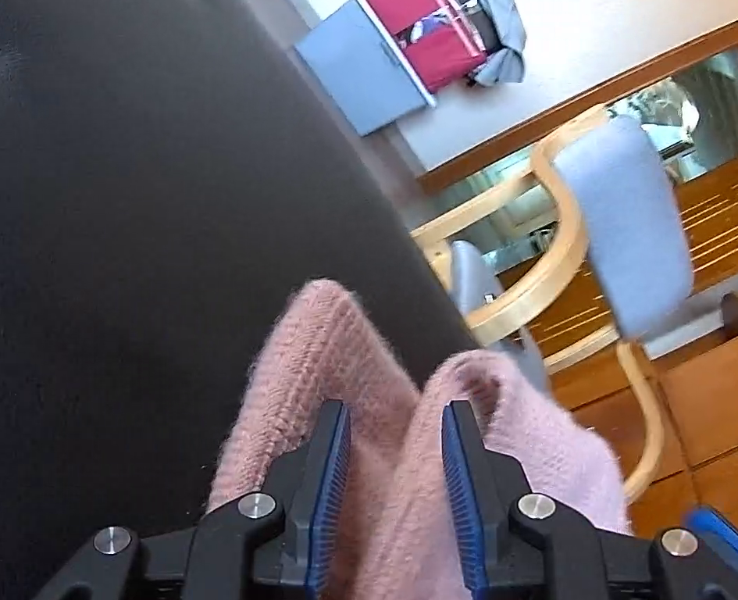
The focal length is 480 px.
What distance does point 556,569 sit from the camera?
0.204 ft

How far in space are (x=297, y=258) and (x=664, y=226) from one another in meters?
0.938

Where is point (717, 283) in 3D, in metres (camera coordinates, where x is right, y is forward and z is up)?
(1.636, 1.842, 0.064)

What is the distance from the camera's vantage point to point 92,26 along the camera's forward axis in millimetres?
127

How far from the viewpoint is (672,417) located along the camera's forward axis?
1.285m

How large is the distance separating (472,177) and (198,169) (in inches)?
103.14

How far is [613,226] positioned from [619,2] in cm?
188.2

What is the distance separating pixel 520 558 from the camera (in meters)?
0.070

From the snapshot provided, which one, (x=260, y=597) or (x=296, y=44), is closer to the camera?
(x=260, y=597)

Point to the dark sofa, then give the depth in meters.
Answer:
(15, 130), 0.090 meters

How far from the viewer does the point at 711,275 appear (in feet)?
6.162

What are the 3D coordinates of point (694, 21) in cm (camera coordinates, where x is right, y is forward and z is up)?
(172.3, 181.4, 148.7)

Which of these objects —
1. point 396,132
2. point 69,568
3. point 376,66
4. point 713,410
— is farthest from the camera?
point 396,132

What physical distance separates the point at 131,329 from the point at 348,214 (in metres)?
0.146

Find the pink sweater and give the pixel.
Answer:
(405, 583)

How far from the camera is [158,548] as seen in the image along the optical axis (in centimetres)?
7.1

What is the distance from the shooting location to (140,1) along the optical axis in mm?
153

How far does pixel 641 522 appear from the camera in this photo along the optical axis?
1.109m

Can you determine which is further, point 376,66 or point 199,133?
point 376,66
